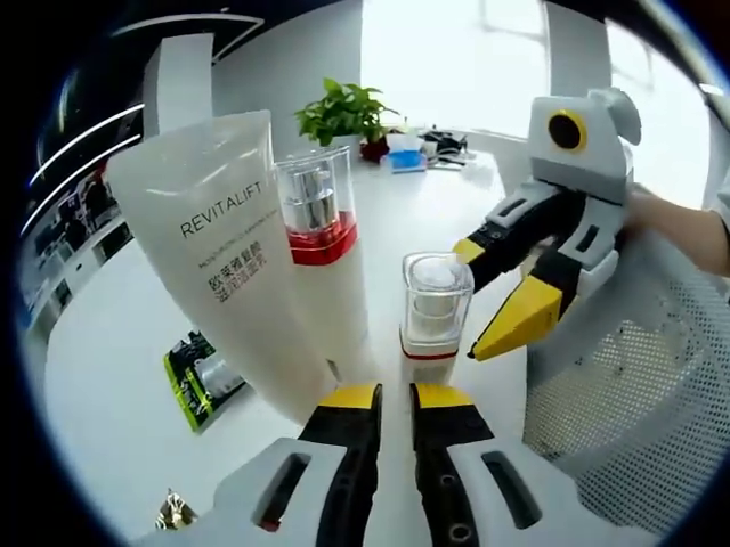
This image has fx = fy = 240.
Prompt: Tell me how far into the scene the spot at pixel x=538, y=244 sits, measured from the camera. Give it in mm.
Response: 142

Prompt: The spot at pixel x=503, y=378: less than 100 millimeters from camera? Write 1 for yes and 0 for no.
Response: 0

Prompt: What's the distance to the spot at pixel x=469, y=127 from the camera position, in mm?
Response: 1735

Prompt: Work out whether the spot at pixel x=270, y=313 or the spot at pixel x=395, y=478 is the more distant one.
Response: spot at pixel x=395, y=478

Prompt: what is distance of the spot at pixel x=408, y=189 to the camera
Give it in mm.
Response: 582

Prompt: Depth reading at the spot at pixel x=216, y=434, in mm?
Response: 128

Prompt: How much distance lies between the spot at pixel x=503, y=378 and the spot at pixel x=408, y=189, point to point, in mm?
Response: 514

